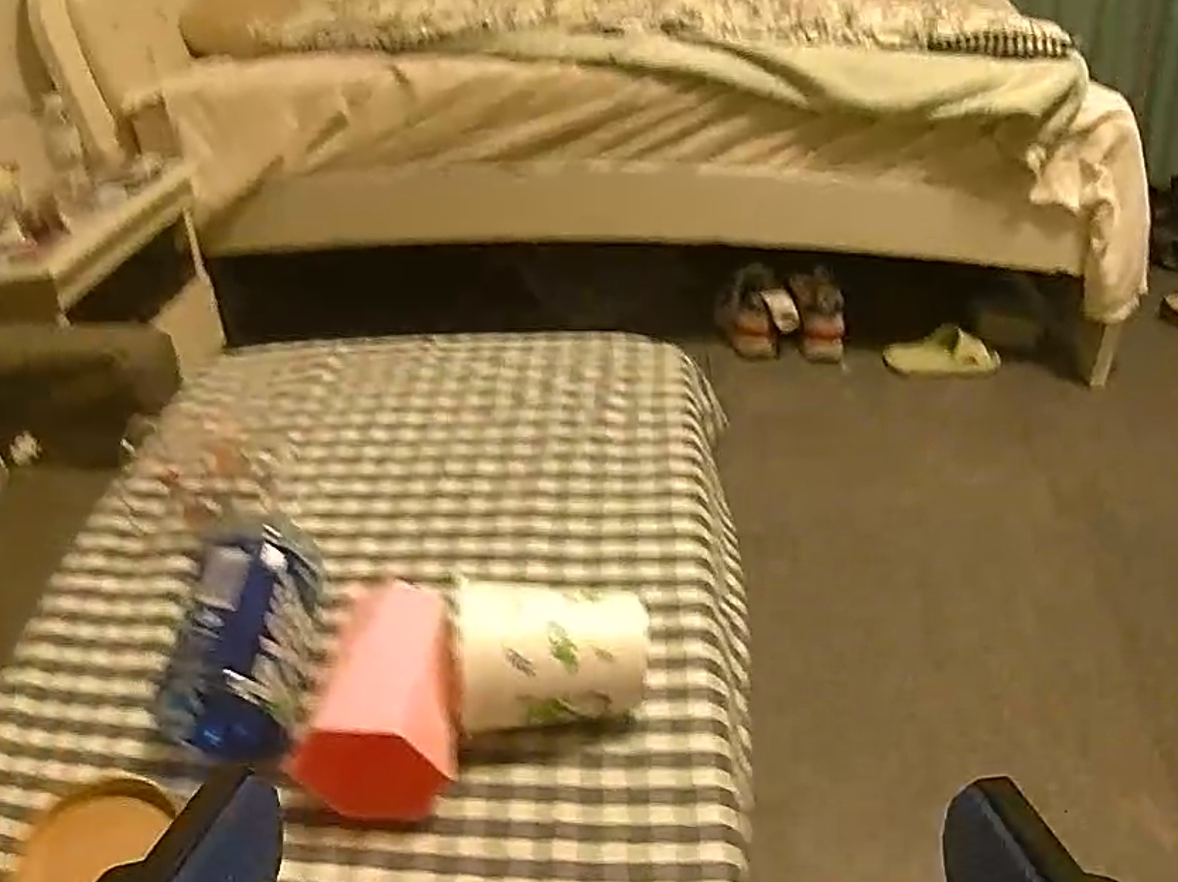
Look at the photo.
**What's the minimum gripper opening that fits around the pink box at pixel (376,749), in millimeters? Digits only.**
58

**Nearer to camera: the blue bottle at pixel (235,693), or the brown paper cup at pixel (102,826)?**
brown paper cup

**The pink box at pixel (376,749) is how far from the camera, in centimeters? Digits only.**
32.7

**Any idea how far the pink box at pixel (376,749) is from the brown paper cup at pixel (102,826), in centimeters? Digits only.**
11.3

